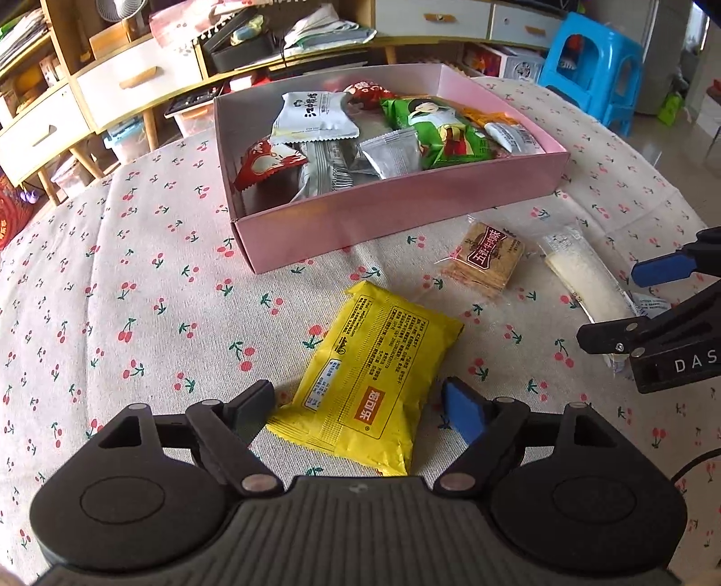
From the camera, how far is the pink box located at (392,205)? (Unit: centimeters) 18.7 cm
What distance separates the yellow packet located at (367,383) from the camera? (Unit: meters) 0.136 m
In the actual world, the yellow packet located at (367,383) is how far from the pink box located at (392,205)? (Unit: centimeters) 10.4 cm
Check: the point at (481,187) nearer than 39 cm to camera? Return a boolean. True
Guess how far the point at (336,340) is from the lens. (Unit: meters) 0.148 m
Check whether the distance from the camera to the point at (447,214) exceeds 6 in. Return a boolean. True
